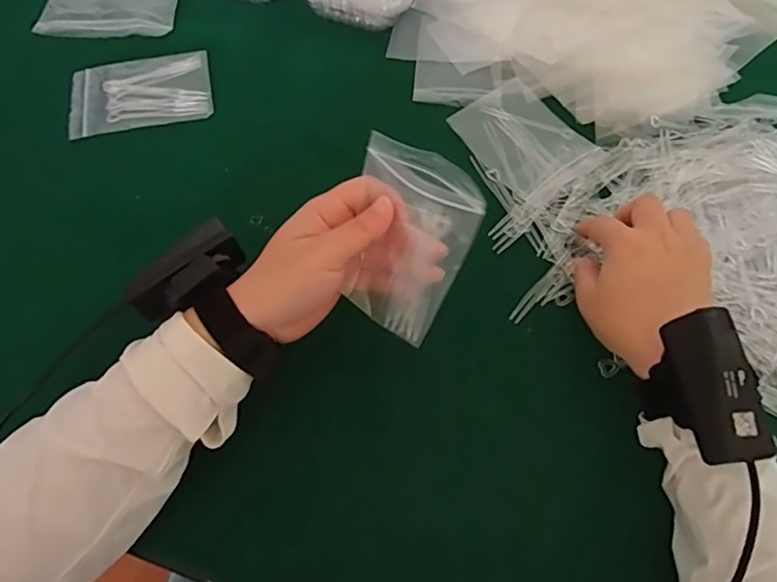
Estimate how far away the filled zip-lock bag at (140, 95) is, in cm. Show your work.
Edges: (70, 106), (210, 83)
Physical span: about 12.7 cm
Span in pixels = sqrt((210 - 70)^2 + (106 - 83)^2) = 142 px
Focal length: about 550 px
Distance = focal length * physical span / span in pixels = 550 * 12.7 / 142 = 49.2 cm
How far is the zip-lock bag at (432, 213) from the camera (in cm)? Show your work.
Edges: (435, 152), (373, 321)
Physical span: about 11.0 cm
Span in pixels = sqrt((435 - 373)^2 + (321 - 152)^2) = 180 px
Distance = focal length * physical span / span in pixels = 550 * 11.0 / 180 = 33.6 cm
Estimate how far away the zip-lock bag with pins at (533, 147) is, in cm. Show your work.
Edges: (493, 90), (550, 177)
Physical span: about 9.1 cm
Span in pixels = sqrt((550 - 493)^2 + (177 - 90)^2) = 104 px
Distance = focal length * physical span / span in pixels = 550 * 9.1 / 104 = 48.1 cm
